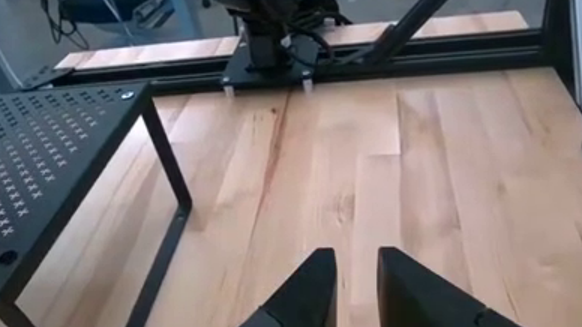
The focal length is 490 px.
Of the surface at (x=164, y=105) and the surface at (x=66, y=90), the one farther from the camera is the surface at (x=164, y=105).
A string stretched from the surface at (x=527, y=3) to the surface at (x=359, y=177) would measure 276.1 cm.
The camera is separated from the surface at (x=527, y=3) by 275.1 cm.
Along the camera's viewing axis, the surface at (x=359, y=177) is 49.0 cm out.
